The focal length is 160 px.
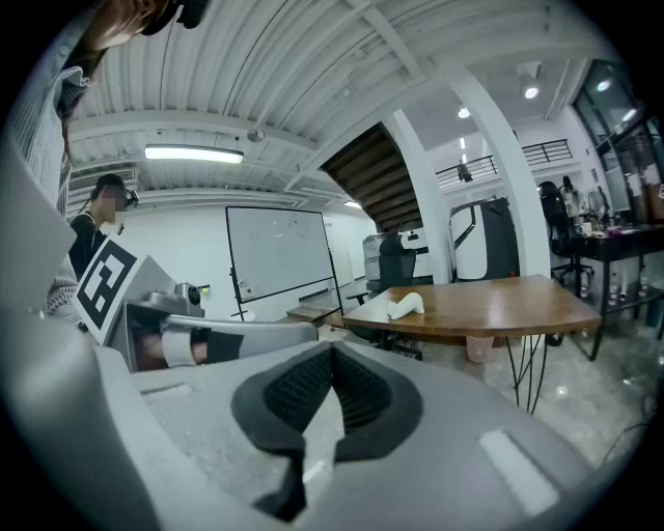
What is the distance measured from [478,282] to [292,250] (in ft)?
5.439

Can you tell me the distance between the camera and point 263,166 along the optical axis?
2.241 m

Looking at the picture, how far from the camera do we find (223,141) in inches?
60.29

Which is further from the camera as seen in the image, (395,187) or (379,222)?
(379,222)

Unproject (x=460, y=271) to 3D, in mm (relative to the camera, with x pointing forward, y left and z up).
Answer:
(1525, -1470, -82)

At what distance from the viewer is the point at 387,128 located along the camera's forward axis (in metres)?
1.870

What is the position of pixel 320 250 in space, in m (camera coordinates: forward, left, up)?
(1.985, 0.165, 0.174)

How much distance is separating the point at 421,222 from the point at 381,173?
3.828 ft

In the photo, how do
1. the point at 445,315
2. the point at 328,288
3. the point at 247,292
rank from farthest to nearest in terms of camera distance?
the point at 328,288 > the point at 247,292 > the point at 445,315

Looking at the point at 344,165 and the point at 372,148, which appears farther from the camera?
the point at 344,165

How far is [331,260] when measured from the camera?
6.880 feet

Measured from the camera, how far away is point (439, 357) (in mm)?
1144

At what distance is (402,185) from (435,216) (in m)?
1.230

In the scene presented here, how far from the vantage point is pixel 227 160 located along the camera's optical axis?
1591mm

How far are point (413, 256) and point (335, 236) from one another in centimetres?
324.7

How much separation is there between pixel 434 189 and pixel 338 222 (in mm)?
2728

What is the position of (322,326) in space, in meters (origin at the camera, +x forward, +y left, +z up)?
(2.562, 0.185, -1.059)

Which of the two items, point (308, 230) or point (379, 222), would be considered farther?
point (379, 222)

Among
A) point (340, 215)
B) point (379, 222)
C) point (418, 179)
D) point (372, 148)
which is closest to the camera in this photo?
point (418, 179)

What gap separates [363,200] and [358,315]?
2.943 m

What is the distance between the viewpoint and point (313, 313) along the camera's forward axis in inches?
106.23

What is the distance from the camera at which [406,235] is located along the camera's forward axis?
2285 millimetres

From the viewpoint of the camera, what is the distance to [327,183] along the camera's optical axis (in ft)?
10.754
